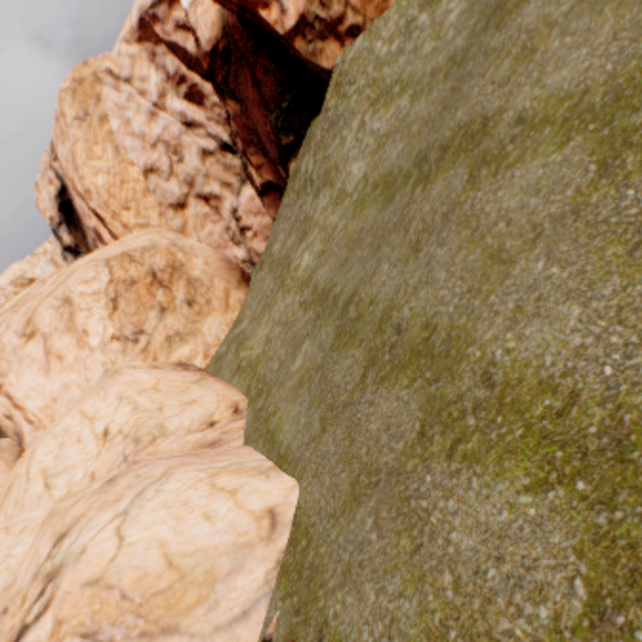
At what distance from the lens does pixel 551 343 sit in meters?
5.31

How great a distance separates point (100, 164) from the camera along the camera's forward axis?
2575 inches

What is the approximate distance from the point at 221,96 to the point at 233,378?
903 inches

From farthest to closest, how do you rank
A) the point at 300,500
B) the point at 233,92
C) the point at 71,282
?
the point at 233,92 → the point at 71,282 → the point at 300,500

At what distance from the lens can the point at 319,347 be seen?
13273 millimetres

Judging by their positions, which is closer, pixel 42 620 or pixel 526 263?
pixel 526 263

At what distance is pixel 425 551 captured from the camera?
5016 mm

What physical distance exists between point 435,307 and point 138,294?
69.6 ft

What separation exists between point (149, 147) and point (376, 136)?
155 feet

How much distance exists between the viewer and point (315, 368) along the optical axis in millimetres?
12576

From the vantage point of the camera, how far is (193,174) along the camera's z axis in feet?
198

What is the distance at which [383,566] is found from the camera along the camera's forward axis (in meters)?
5.42

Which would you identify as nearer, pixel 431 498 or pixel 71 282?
pixel 431 498

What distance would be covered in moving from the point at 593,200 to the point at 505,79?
4767mm

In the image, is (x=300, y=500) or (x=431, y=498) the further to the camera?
(x=300, y=500)

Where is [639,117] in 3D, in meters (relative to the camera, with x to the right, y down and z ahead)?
(3.03, -1.88, 6.29)

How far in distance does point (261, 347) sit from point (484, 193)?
1177cm

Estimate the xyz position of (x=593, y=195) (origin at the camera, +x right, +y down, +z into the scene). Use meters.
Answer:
(2.60, -1.15, 6.17)

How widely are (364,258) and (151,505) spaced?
6838 millimetres

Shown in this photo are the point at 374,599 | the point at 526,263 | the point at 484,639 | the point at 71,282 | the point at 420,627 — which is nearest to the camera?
the point at 484,639

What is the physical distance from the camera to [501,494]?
4.66 m

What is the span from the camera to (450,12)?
19.1 metres

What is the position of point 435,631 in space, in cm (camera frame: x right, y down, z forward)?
(87, 237, 434)
